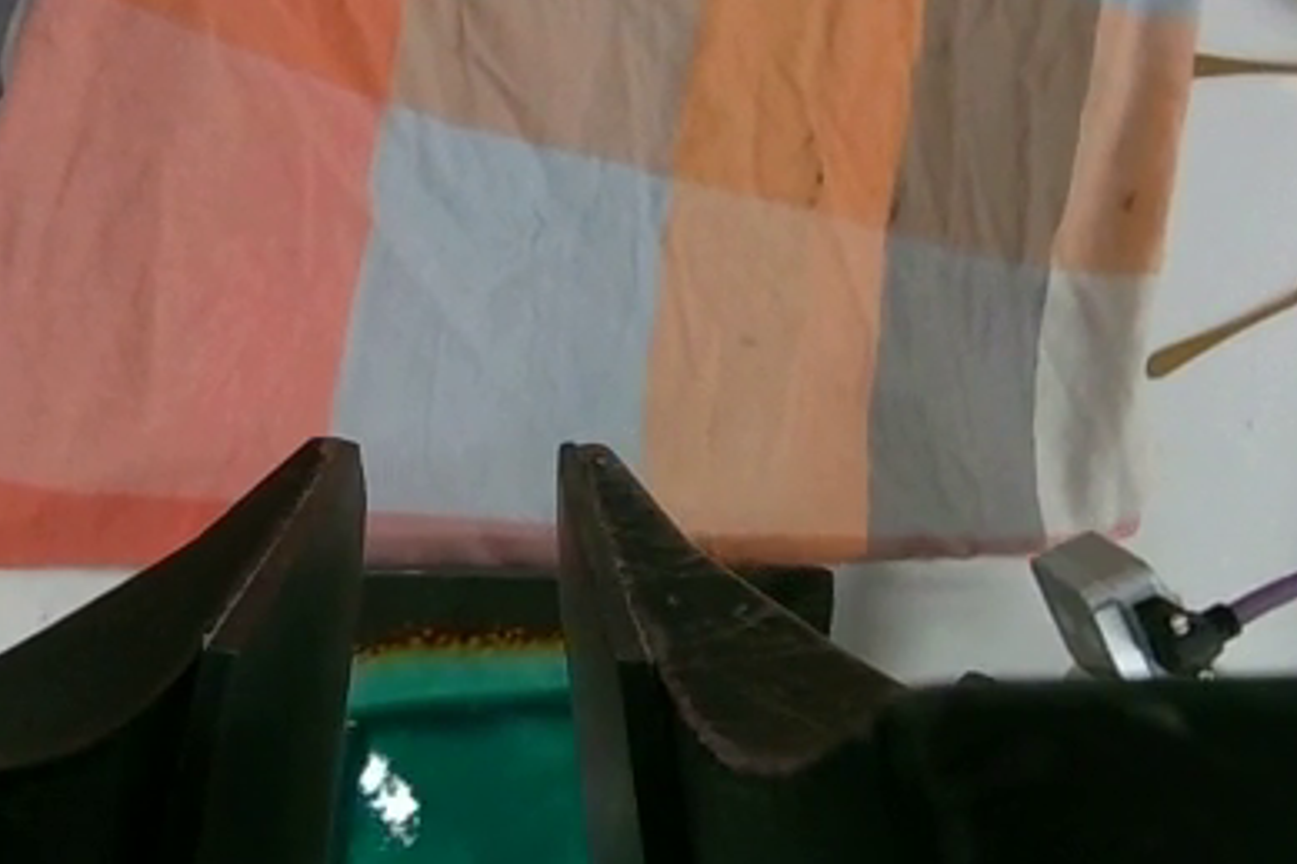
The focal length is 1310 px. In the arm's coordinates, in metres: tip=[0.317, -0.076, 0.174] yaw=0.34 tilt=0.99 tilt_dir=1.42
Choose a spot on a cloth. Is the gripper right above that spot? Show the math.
Cloth: pixel (608, 1)
Where the gripper would land: (46, 368)
Offset right in the picture ~ 0.158 m
Offset up in the picture ~ 0.093 m
Picture right, in the arm's axes = (cos(yaw), sin(yaw)) = (cos(0.34), sin(0.34)) = (0.943, 0.333)
Picture up, in the arm's axes = (-sin(yaw), cos(yaw)) = (-0.333, 0.943)
Move = offset right * picture right + offset up * picture up = 0.158 * (0.943, 0.333) + 0.093 * (-0.333, 0.943) = (0.118, 0.140) m
Goal = tip + move = (0.317, -0.076) + (0.118, 0.140) = (0.435, 0.064) m
Length of the move = sqrt(0.118**2 + 0.140**2) = 0.183 m
Lined up (within 0.02 m)? 0.183 >= 0.02, so no
